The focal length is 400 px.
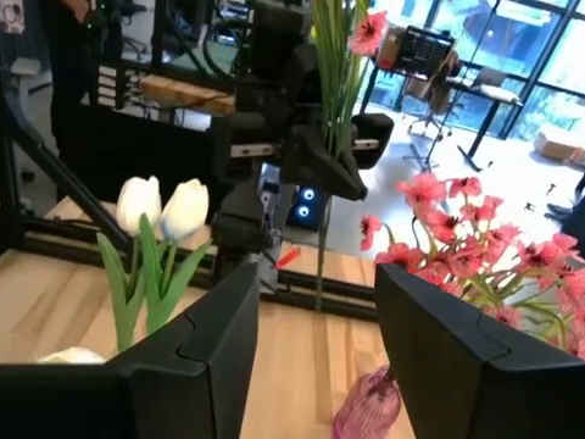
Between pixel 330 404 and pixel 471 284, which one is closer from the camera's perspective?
pixel 471 284

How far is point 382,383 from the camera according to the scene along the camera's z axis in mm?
445

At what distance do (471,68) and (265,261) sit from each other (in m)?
4.172

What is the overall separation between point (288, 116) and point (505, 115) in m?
4.651

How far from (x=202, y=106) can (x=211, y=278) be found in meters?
1.356

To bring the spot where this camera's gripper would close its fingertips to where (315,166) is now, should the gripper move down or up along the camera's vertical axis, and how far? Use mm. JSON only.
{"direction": "up", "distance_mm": 64}

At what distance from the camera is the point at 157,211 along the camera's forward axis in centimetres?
31.6

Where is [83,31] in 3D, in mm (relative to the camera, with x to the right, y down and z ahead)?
(-963, -868, 1791)

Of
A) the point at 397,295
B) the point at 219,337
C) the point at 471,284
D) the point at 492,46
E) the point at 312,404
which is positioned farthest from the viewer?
the point at 492,46

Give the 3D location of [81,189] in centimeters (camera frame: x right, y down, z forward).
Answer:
(-33.3, -4.7, 61.7)

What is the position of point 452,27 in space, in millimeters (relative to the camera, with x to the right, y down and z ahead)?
(1622, -1942, 3966)

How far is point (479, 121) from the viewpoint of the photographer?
4.201 m

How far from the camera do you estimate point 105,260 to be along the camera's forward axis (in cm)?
31.6

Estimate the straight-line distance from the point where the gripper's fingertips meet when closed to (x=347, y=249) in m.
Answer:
2.282

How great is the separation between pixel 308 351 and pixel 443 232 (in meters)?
0.389

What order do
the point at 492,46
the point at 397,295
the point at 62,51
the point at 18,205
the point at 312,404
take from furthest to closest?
the point at 492,46 > the point at 62,51 > the point at 18,205 > the point at 312,404 > the point at 397,295

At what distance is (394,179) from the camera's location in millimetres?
3421

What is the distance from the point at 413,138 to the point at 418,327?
4.544 m

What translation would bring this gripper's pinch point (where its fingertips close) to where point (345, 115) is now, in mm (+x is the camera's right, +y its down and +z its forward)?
(36, -107, 231)

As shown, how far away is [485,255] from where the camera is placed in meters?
0.281

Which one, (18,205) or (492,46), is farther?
(492,46)

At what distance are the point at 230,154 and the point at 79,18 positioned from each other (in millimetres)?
1912

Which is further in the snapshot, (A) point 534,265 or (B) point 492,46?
(B) point 492,46

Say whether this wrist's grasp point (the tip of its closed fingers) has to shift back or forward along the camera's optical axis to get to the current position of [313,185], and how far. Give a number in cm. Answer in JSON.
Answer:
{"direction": "forward", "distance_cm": 25.0}

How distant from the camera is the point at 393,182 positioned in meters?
3.361

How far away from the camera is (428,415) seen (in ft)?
0.256

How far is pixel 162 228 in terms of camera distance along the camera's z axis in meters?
0.313
